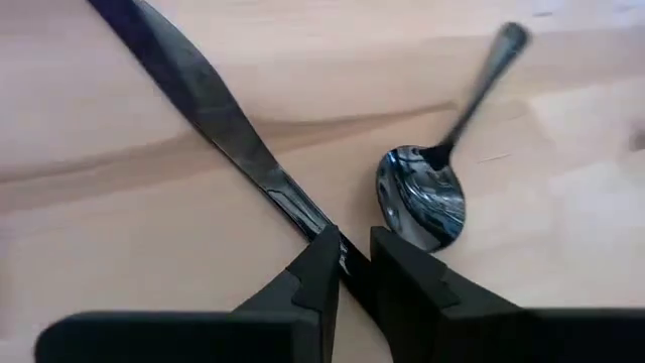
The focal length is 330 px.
### How far from the spot at x=162, y=246 is the spot at x=59, y=174?
a) 6.9 in
b) 1.7 in
c) 3.4 in
d) 0.8 in
b

### which of the spot at x=136, y=224 and the spot at x=585, y=62 does the camera see from farther away
a) the spot at x=136, y=224
b) the spot at x=585, y=62
b

### Which one is more in the foreground, the spot at x=255, y=31 or the spot at x=36, y=145?
a) the spot at x=36, y=145
b) the spot at x=255, y=31
a

### i need the depth for the spot at x=162, y=246
a) 4.3 in
b) 8.1 in
a

### How far is the spot at x=585, y=62 to the spot at x=136, y=224?
a) 8.8 in
b) 4.1 in
c) 0.9 in
d) 1.9 in
a

### Which is nearest the camera out of the spot at x=536, y=86 and the spot at x=59, y=174?
a) the spot at x=536, y=86
b) the spot at x=59, y=174
b

### How long would a straight line from the spot at x=536, y=86 to the spot at x=36, y=145 be?
a) 17.8 in
b) 8.3 in
b

